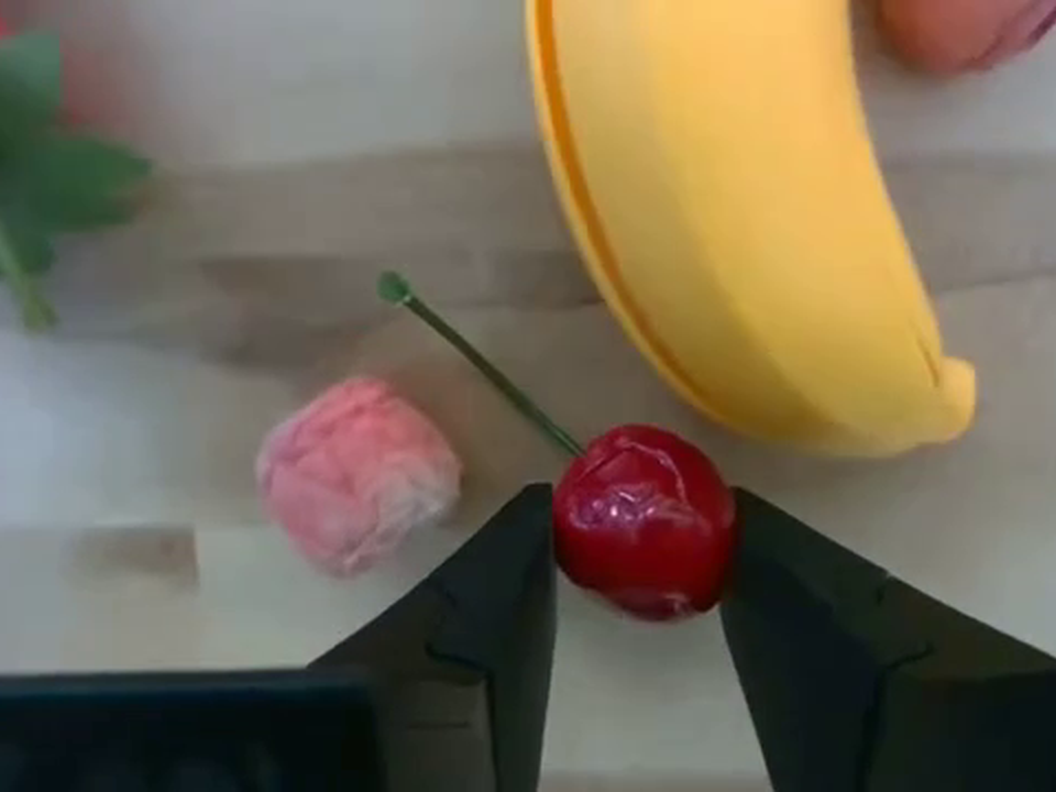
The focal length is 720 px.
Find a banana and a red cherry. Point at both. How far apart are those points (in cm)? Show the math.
Banana: pixel (731, 210), depth ≈ 7.0 cm
Red cherry: pixel (641, 522), depth ≈ 8.9 cm
Gap in the image plane ≈ 3.5 cm
Depth gap = 8.9 - 7.0 = 1.9 cm
Straight-line distance = sqrt(gap in the image plane^2 + depth gap^2) = sqrt(3.5^2 + 1.9^2) = 4.0 cm
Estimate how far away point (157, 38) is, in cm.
10.5
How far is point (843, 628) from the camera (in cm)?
6.7
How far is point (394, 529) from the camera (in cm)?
10.6
